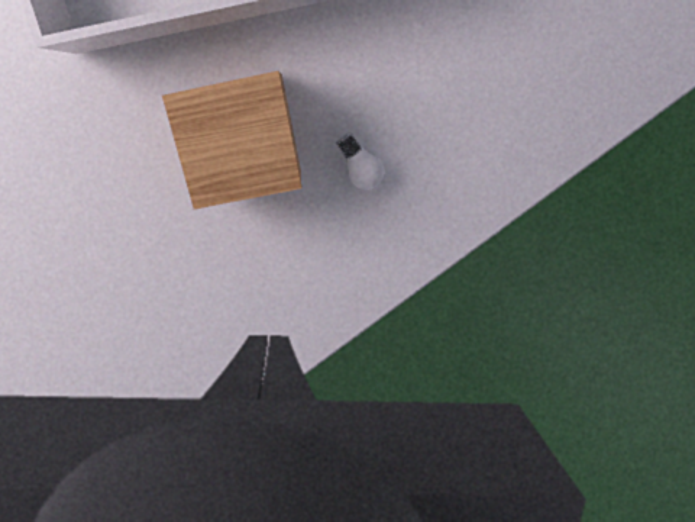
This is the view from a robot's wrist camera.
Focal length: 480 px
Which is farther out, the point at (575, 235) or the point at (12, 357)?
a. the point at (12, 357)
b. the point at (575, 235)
b. the point at (575, 235)
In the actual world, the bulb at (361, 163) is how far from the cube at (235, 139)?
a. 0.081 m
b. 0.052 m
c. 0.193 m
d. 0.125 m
a. 0.081 m
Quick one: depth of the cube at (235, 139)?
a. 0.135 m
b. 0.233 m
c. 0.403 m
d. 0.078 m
b. 0.233 m
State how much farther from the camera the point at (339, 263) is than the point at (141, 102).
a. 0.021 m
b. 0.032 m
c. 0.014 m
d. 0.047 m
d. 0.047 m
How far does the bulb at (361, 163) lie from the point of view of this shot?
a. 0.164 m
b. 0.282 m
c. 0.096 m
b. 0.282 m
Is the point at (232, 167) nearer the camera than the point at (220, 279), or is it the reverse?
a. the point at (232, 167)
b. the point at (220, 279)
a. the point at (232, 167)
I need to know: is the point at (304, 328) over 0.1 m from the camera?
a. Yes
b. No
a. Yes
